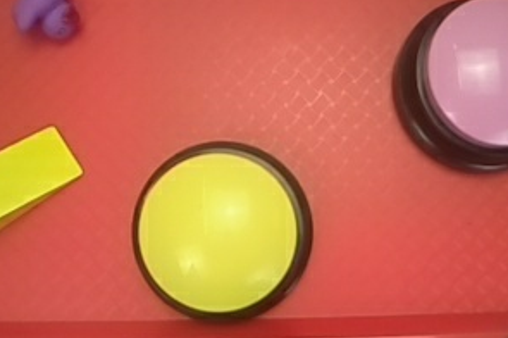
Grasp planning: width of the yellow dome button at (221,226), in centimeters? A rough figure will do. 8 centimeters
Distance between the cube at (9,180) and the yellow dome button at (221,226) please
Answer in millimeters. 110 millimeters
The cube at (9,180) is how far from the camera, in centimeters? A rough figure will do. 27 centimeters
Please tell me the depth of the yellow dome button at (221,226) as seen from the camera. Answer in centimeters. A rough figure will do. 25 centimeters
